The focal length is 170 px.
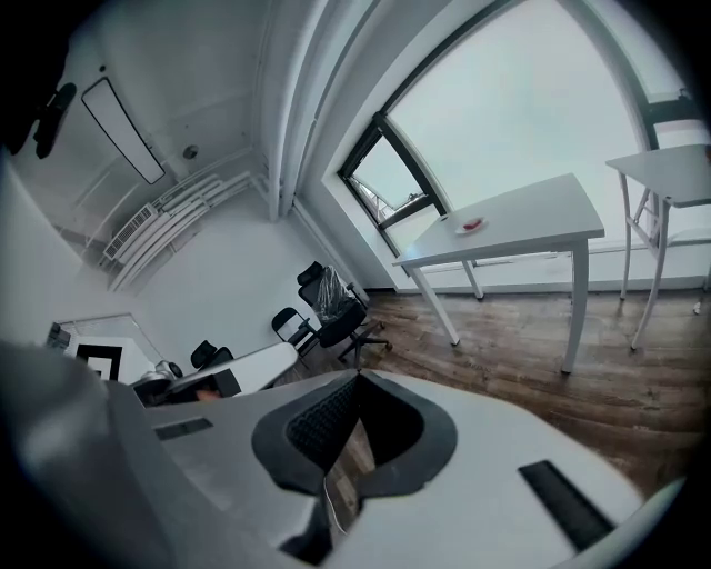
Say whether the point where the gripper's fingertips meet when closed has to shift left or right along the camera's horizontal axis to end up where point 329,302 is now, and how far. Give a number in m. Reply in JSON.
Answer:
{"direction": "left", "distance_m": 0.298}

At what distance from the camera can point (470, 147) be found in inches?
32.76

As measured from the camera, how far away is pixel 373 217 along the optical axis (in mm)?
1988

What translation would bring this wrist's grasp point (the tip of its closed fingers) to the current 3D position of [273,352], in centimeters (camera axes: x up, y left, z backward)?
(-0.5, 6.3, -1.8)

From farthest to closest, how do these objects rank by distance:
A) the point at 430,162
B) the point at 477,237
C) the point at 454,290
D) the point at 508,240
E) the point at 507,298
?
the point at 454,290
the point at 430,162
the point at 507,298
the point at 477,237
the point at 508,240

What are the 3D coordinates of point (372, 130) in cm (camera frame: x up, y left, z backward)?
(133.3, -12.1, -116.7)

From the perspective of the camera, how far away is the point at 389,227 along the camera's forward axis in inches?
78.61

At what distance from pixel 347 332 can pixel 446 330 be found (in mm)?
752

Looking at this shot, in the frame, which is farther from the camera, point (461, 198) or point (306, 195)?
point (306, 195)

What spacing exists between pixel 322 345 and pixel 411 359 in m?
0.717

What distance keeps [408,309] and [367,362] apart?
0.705 m

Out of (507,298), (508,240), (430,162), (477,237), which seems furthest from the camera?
(430,162)

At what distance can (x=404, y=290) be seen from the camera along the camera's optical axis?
2.088 meters

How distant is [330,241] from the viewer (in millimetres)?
2483

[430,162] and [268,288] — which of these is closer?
[430,162]

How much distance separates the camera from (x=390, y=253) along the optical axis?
210.6 cm

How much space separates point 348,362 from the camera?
162.1cm

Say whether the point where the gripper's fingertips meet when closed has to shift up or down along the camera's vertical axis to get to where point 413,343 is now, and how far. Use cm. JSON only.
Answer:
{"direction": "down", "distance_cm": 44.2}

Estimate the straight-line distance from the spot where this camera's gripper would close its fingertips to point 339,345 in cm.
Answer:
208.2

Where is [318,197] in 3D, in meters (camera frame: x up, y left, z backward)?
(1.123, 0.530, -2.027)

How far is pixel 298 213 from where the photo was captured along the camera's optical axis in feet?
7.465

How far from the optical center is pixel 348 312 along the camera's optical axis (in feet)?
5.015

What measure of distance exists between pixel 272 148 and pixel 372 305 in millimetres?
2150

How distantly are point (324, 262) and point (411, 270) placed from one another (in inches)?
81.17

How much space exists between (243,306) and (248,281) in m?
0.369

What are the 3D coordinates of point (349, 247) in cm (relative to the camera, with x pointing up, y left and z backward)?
(51.8, 13.6, -239.6)

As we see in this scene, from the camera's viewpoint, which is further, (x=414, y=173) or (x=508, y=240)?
(x=414, y=173)
